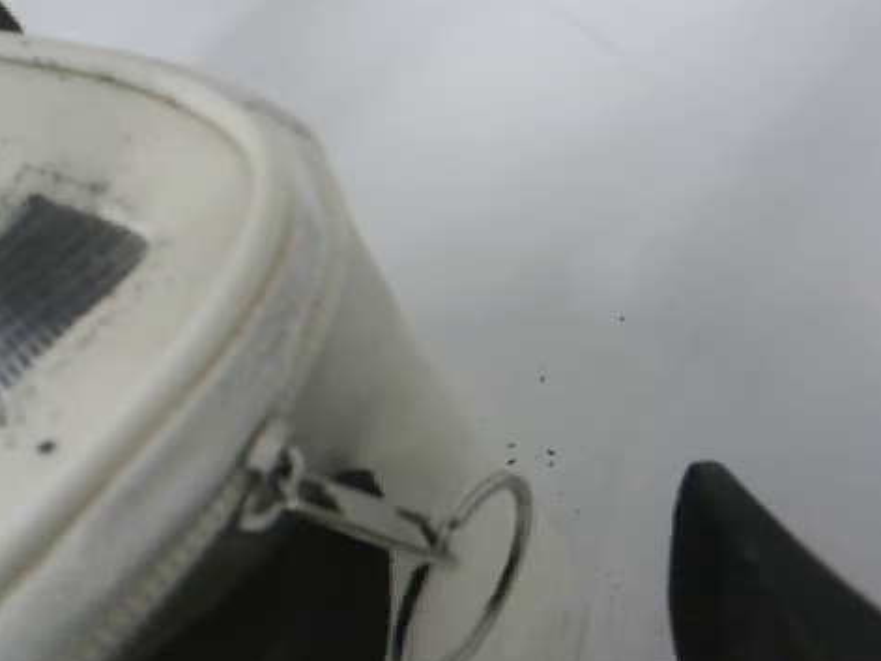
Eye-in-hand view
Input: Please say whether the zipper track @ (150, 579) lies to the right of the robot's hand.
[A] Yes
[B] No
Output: [B]
